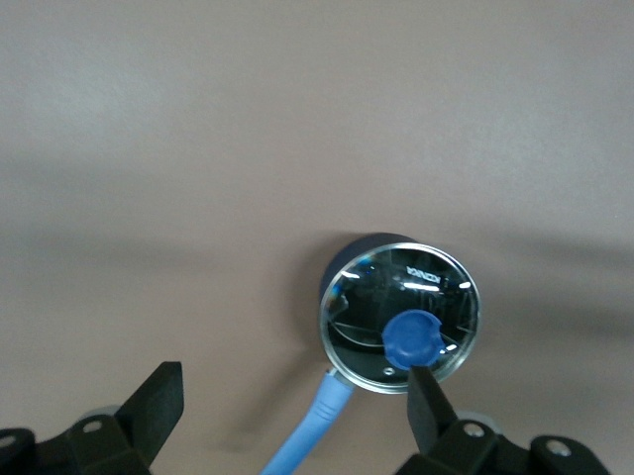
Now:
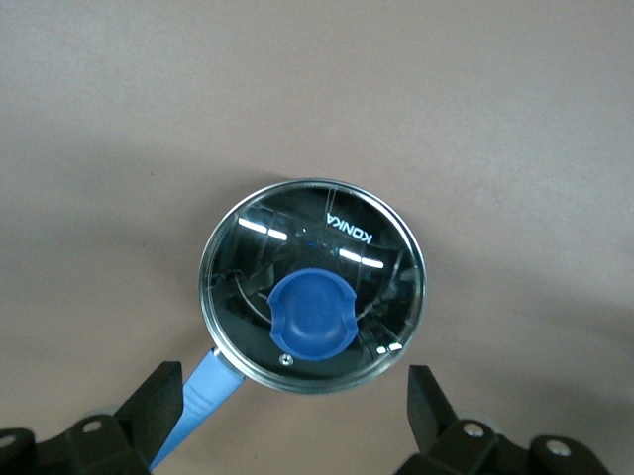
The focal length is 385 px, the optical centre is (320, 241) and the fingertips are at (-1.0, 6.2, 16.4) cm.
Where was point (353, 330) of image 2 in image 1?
[440, 345]
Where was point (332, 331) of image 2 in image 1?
[426, 348]
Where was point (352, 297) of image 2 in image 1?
[438, 324]
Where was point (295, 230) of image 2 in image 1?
[385, 280]
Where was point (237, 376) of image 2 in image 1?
[348, 387]
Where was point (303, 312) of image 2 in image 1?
[405, 338]
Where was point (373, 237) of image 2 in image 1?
[441, 278]
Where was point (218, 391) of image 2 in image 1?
[338, 400]
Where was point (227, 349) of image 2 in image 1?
[343, 370]
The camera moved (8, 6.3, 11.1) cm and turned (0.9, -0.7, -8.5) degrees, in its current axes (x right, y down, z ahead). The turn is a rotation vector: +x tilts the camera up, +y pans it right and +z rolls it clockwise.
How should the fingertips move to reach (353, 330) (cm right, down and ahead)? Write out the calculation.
In image 1: (440, 345)
Lens distortion: small
Corrected for the turn = (440, 345) rotated by (-0.9, 0.7, 8.5) degrees = (428, 369)
Parallax in x = 428 - 353 = 75 px
Pixels from centre = 428 - 320 = 108 px
Depth = (focal length * move right - pixels from centre * move ahead) / parallax = (385 * 8 - 108 * 11.1) / 75 = (3080 - 1198.8) / 75 = 1881.2 / 75 = 25.1 cm
Right of the camera = (x - centre x) * depth / focal length = (353 - 320) * 25.1 / 385 = 2.2 cm
Down from the camera = (y - centre y) * depth / focal length = (330 - 241) * 25.1 / 385 = 5.8 cm
Offset = (right, down, depth) - fingertips = (2.2, 5.8, 25.1) - (-1.0, 6.2, 16.4) = (3.2, -0.4, 8.7) cm
Is that point where the fingertips would close? no
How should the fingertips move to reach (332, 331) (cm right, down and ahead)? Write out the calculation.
In image 1: (426, 348)
Lens distortion: small
Corrected for the turn = (426, 348) rotated by (-0.9, 0.7, 8.5) degrees = (414, 370)
Parallax in x = 414 - 332 = 82 px
Pixels from centre = 414 - 320 = 94 px
Depth = (focal length * move right - pixels from centre * move ahead) / parallax = (385 * 8 - 94 * 11.1) / 82 = (3080 - 1043.4) / 82 = 2036.6 / 82 = 24.8 cm
Right of the camera = (x - centre x) * depth / focal length = (332 - 320) * 24.8 / 385 = 0.8 cm
Down from the camera = (y - centre y) * depth / focal length = (331 - 241) * 24.8 / 385 = 5.8 cm
Offset = (right, down, depth) - fingertips = (0.8, 5.8, 24.8) - (-1.0, 6.2, 16.4) = (1.8, -0.4, 8.4) cm
Is that point where the fingertips would close? no
